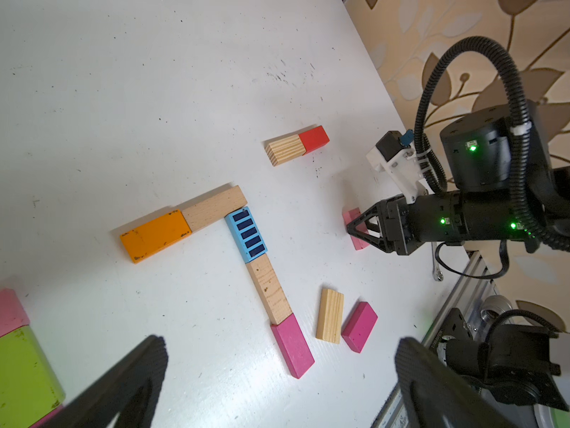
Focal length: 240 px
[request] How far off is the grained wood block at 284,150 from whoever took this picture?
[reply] 346 millimetres
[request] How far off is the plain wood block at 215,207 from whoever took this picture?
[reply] 270 millimetres
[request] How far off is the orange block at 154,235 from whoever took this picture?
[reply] 231 millimetres
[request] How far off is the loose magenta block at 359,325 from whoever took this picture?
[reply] 331 millimetres
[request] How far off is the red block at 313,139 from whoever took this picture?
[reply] 383 millimetres
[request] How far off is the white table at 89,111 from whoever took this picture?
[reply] 243 millimetres
